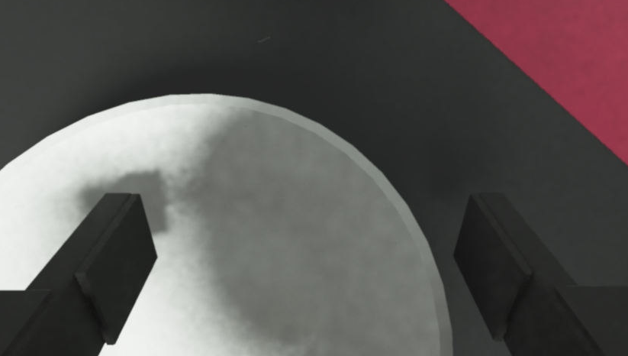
Give me the depth of the surface at x=361, y=17.
=> approx. 15.3 centimeters
What distance is the surface at x=95, y=90 from the camera at?
=> approx. 13.3 centimeters
I want to know how far the surface at x=574, y=40 is from the camera.
=> approx. 15.7 centimeters
